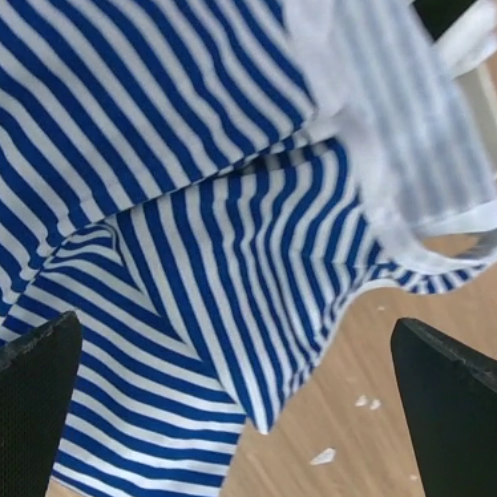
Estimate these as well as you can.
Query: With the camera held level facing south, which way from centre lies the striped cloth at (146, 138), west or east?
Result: east
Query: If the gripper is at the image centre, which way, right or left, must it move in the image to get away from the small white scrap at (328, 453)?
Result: left
